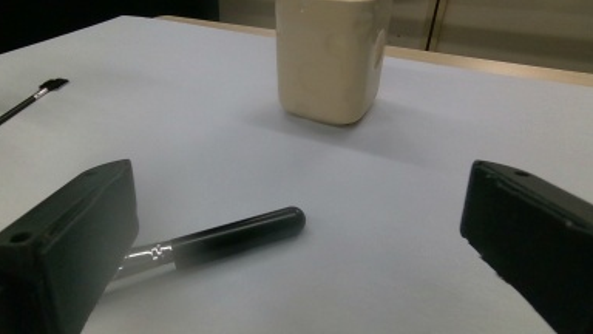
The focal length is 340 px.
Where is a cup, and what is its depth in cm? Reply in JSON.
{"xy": [332, 11], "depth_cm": 24.3}
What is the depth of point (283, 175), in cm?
25.1
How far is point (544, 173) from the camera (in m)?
0.24
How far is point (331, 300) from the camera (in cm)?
17.0
